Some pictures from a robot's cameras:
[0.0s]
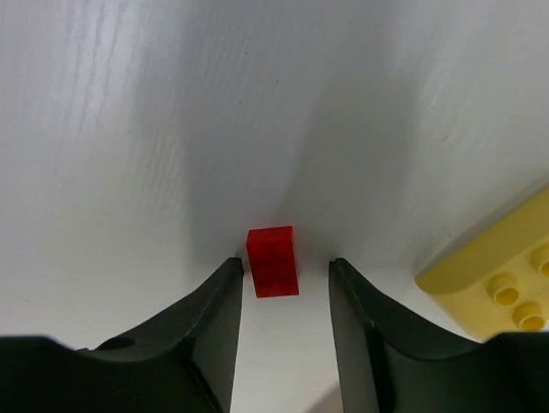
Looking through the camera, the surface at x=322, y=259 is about 148 mm away.
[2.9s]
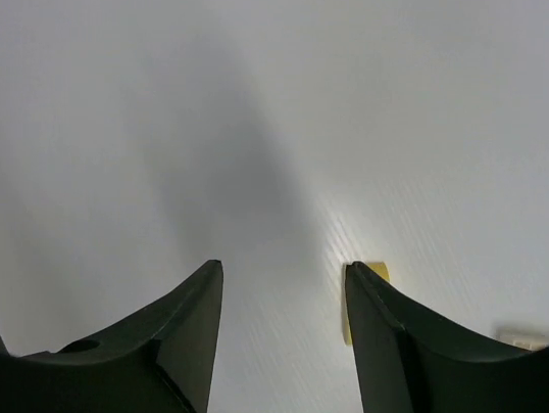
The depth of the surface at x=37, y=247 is 320 mm.
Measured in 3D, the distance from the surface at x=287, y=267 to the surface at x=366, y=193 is 84 mm.
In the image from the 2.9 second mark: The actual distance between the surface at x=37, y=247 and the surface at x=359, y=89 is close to 281 mm.
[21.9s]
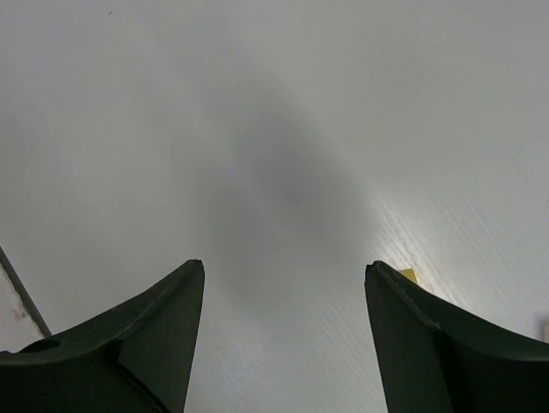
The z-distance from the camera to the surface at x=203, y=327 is 340 mm.
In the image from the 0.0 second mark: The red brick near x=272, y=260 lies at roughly 140 mm from the camera.
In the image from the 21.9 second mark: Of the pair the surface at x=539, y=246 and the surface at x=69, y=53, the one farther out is the surface at x=69, y=53.
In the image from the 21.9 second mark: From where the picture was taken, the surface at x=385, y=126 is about 317 mm away.
